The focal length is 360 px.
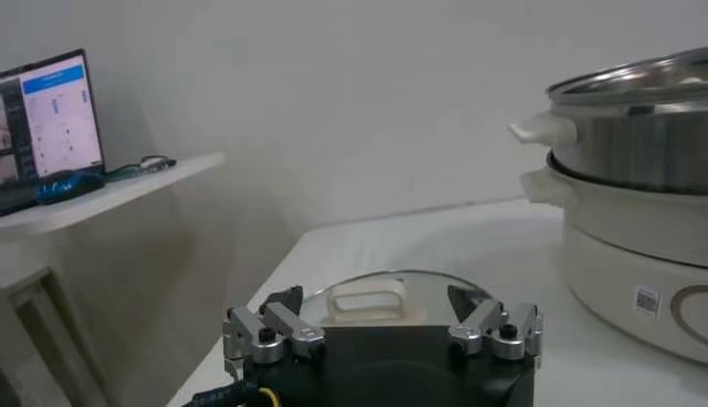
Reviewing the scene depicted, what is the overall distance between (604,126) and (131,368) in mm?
1279

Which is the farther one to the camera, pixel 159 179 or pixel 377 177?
pixel 377 177

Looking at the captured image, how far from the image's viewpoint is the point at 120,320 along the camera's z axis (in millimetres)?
1001

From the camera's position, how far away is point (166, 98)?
0.766m

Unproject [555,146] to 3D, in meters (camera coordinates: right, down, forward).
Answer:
(0.175, -0.053, 0.319)

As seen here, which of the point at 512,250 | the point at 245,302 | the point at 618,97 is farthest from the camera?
the point at 245,302

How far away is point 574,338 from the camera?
33.8 centimetres

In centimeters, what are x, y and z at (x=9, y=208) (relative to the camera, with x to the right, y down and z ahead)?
(-47.5, 0.2, 49.1)

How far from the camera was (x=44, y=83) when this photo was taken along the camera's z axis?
28.37 inches

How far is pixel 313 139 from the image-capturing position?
73.7 centimetres

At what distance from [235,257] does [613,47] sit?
2.803 feet

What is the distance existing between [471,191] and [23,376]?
1.218m

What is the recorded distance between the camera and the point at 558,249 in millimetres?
493

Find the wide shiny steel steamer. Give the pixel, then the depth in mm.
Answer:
[642, 146], 255 mm

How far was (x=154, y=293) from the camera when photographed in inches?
37.28

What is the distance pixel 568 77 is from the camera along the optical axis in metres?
0.620

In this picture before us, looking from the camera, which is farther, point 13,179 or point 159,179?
point 13,179

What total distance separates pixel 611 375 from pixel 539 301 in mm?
113
